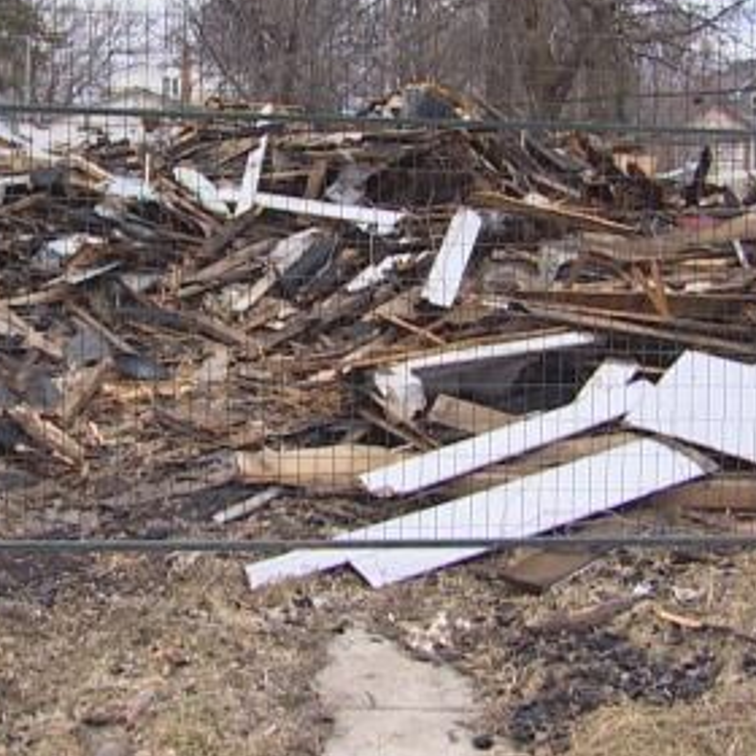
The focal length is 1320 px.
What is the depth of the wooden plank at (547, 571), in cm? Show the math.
Endpoints: (499, 576), (596, 558)
True span ≈ 34.9 cm
Span in pixels = √((596 - 499)² + (576 - 558)²) = 99 px
Depth = focal length × true span / span in pixels = 1320 × 34.9 / 99 = 465.3 cm
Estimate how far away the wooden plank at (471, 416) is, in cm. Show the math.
Endpoints: (435, 397), (516, 420)
True span ≈ 35.3 cm
Span in pixels = √((516 - 435)² + (420 - 397)²) = 84 px
Depth = focal length × true span / span in pixels = 1320 × 35.3 / 84 = 554.7 cm
